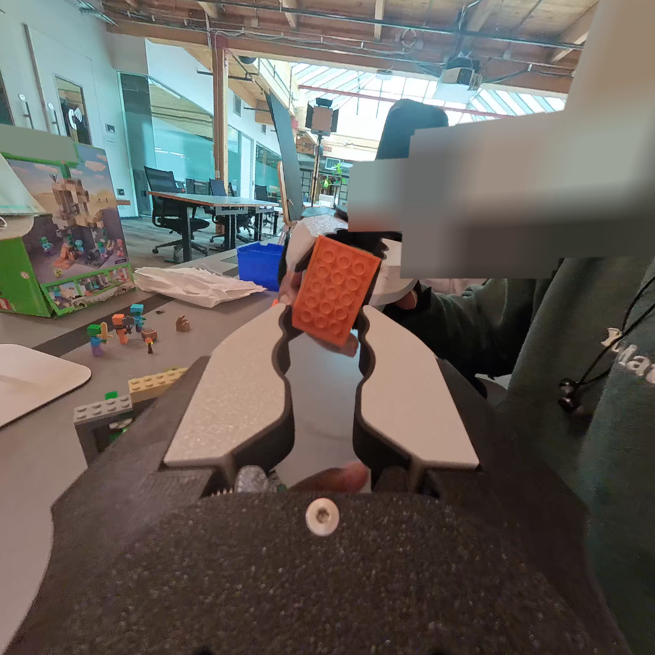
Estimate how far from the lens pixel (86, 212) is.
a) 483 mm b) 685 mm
a

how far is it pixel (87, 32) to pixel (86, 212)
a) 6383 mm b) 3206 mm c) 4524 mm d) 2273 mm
a

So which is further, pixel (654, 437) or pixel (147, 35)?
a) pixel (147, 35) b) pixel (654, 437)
a

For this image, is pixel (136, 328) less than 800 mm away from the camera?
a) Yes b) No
a

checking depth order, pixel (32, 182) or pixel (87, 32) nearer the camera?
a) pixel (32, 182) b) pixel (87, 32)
a

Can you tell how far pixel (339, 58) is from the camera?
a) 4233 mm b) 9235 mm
a

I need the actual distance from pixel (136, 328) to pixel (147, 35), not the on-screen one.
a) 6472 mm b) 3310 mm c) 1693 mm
a

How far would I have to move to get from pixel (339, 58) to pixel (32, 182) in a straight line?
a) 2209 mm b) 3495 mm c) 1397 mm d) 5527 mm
d

